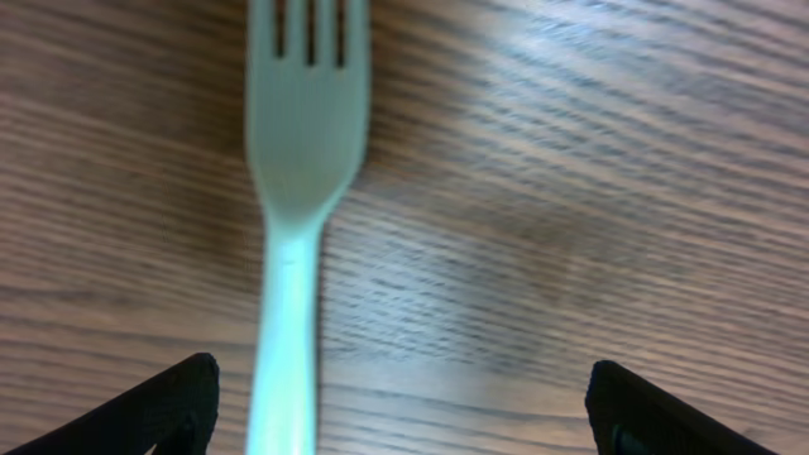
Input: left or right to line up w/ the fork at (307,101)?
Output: Left.
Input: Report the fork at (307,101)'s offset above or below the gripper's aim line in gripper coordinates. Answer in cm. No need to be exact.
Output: Up: 6 centimetres.
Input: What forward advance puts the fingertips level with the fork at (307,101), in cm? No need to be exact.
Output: 2 centimetres.
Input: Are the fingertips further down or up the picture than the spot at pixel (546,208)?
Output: Down.
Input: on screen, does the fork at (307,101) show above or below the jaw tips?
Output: Above.
